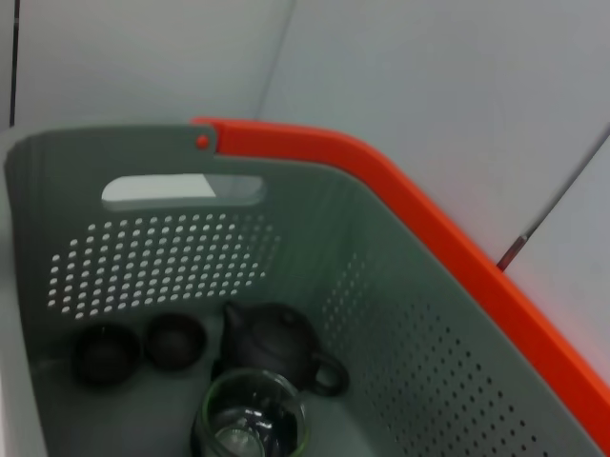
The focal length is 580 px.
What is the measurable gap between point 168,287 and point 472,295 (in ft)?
0.740

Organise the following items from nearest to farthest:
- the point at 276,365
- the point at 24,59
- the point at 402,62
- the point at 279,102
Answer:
1. the point at 276,365
2. the point at 402,62
3. the point at 24,59
4. the point at 279,102

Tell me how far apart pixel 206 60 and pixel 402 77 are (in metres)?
0.289

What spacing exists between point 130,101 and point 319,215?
388mm

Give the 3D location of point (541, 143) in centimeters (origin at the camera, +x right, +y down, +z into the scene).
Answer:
(16.1, -6.2, 40.5)

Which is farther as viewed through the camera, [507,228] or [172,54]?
[172,54]

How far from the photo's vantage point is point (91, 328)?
426mm

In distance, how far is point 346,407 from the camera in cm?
47.7

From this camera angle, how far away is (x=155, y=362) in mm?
440

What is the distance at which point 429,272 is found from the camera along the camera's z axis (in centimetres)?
39.3

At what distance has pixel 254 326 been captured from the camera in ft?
1.495

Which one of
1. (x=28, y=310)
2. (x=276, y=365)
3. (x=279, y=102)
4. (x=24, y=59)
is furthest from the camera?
(x=279, y=102)

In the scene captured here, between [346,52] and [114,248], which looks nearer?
[114,248]

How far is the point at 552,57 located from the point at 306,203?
0.652 feet

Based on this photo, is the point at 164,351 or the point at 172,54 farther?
the point at 172,54

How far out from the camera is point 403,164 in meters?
0.533

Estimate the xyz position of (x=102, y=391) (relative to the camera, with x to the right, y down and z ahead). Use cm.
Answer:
(-14.8, 11.4, 41.5)

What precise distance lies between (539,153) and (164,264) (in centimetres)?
28.0

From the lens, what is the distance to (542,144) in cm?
40.5

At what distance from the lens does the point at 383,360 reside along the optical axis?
17.31 inches

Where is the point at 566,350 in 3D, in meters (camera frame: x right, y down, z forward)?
(0.148, 0.069, 0.338)

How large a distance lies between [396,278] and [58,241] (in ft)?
0.746

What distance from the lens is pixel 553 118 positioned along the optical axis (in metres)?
0.398
